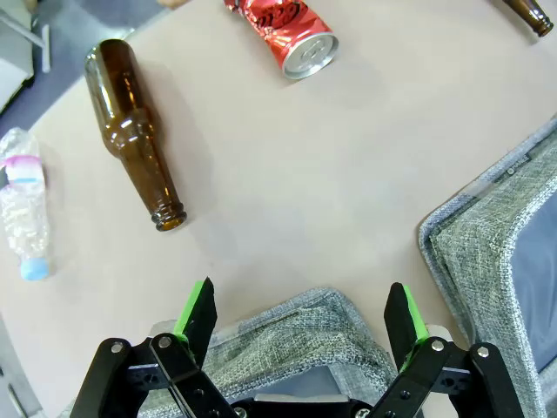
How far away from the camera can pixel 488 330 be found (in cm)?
14.3

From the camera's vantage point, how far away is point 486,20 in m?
0.23

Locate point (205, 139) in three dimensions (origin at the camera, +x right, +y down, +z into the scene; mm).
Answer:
(-62, -63, 259)

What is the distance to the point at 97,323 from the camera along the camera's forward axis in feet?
0.86

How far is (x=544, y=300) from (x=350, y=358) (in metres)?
0.21

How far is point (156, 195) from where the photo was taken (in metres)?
0.22

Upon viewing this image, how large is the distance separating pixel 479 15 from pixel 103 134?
37.8 cm

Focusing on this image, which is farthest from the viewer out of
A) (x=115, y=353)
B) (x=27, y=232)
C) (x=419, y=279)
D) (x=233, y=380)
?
(x=27, y=232)

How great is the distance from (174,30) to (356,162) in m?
0.23

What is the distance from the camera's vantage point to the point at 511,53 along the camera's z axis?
0.22 m

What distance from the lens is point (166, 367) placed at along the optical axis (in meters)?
0.08

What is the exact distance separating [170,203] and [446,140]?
223 millimetres

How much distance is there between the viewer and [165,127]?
0.27m

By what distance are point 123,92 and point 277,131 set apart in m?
0.14

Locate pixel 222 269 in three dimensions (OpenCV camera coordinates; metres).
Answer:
(-0.045, 0.045, 0.248)

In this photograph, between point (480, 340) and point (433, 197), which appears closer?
point (480, 340)

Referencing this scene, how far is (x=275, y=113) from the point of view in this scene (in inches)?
9.91

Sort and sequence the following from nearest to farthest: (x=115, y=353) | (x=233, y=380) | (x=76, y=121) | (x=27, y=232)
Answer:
(x=115, y=353) → (x=233, y=380) → (x=27, y=232) → (x=76, y=121)

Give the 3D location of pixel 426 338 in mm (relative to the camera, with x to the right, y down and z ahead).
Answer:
(51, 43, 95)

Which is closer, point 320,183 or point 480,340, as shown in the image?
point 480,340

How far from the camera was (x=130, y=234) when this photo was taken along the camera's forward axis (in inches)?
10.38

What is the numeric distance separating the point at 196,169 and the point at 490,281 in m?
0.23

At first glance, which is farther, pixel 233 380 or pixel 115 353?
pixel 233 380
